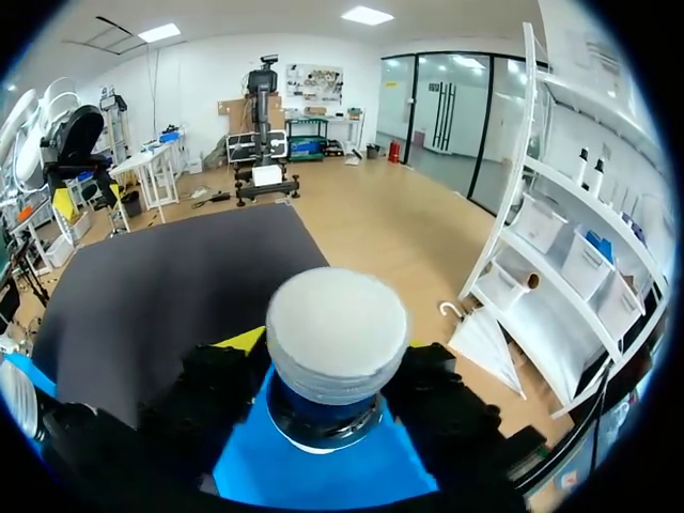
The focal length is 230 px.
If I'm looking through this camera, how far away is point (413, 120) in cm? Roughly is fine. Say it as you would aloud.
Three hundred forty centimetres
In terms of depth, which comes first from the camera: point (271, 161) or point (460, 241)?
Point (460, 241)
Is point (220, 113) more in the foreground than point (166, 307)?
No
